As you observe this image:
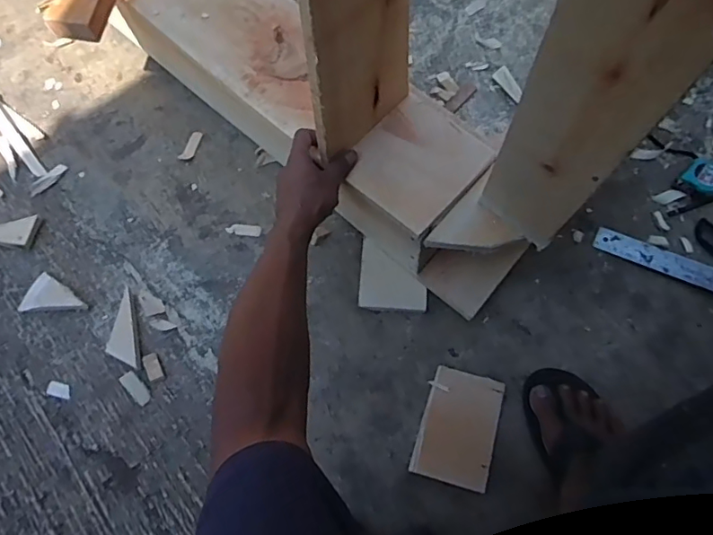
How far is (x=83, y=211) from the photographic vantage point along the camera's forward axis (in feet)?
2.670

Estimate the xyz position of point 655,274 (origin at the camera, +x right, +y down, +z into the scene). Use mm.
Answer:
(455, 10, 768)

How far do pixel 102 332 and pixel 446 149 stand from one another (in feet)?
1.822

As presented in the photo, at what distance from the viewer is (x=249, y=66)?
67.8cm

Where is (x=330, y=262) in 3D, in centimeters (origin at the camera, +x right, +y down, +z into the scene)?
(-4.1, -0.8, 77.8)

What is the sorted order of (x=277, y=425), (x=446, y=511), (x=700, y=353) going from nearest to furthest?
(x=277, y=425) < (x=446, y=511) < (x=700, y=353)

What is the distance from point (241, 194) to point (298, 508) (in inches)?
24.24

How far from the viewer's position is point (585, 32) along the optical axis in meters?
0.335

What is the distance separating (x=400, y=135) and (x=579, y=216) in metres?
0.355

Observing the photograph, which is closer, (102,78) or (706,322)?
(706,322)

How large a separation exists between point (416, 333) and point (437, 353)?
42 millimetres

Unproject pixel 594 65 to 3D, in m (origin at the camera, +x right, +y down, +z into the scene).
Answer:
(0.165, -0.140, 0.350)

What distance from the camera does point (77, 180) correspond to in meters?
0.829

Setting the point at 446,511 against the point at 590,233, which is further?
the point at 590,233

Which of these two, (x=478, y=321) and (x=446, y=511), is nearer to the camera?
(x=446, y=511)

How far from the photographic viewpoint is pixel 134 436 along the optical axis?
699mm

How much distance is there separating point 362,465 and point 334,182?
382mm

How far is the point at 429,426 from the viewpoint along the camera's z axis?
0.690 meters

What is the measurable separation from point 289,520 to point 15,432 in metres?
0.613

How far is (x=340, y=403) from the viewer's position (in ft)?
2.342

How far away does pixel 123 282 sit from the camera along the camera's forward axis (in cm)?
77.4

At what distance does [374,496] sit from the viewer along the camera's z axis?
0.672 meters

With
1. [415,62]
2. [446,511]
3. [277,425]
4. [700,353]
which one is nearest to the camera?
[277,425]
